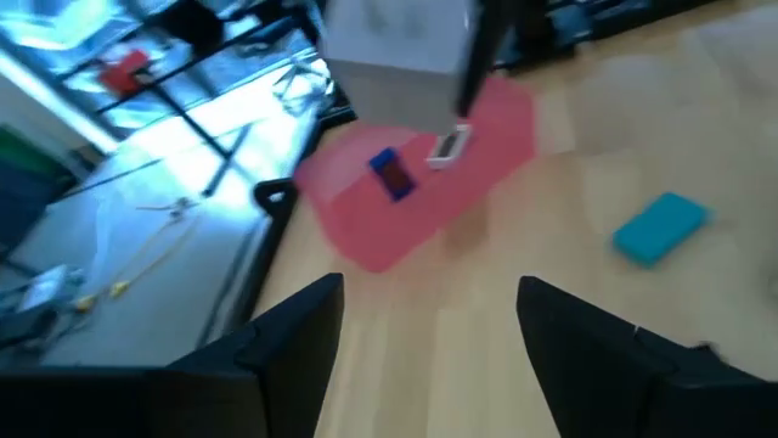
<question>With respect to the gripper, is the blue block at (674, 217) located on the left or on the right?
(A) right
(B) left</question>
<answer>(A)</answer>
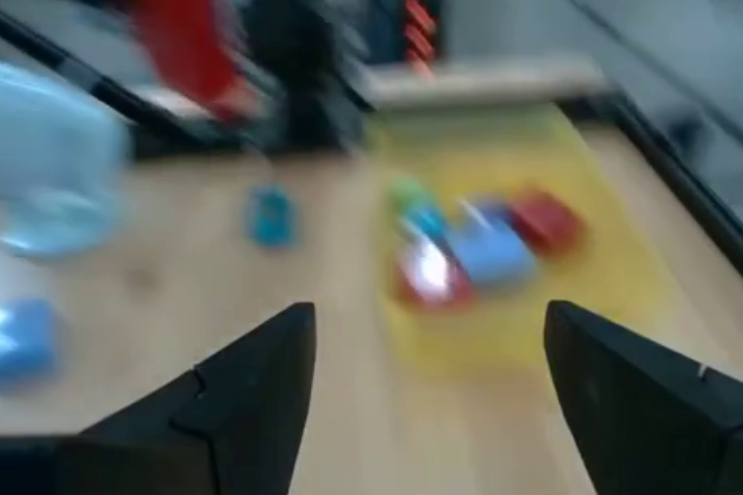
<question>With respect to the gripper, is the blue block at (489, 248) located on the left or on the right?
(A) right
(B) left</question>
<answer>(A)</answer>
